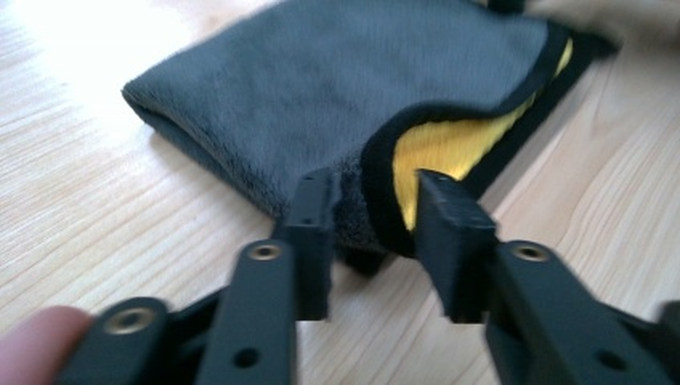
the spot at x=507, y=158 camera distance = 15.6 cm.
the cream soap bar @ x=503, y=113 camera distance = Not in the image.
